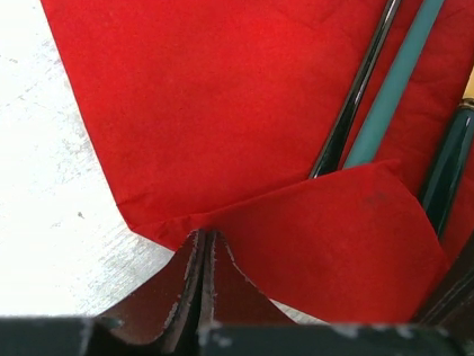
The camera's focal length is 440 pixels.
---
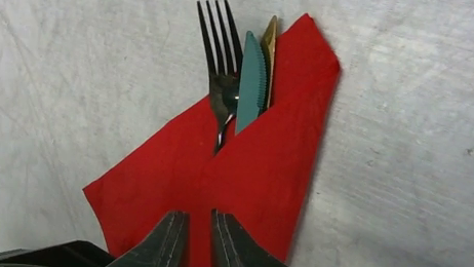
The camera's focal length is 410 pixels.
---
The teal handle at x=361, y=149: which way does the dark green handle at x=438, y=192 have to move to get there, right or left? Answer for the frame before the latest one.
left
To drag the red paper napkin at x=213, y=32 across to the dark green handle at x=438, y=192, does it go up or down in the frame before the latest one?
down
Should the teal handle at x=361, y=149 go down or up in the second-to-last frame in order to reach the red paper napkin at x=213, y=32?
up
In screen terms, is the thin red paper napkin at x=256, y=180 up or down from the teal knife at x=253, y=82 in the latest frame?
down
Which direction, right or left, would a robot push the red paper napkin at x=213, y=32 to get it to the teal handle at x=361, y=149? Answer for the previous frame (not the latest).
right
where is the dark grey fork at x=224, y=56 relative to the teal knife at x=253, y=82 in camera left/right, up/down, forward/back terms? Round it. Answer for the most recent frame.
left by 1 centimetre; up by 2 centimetres; forward by 2 centimetres
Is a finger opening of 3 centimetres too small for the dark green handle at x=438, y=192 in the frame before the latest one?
no
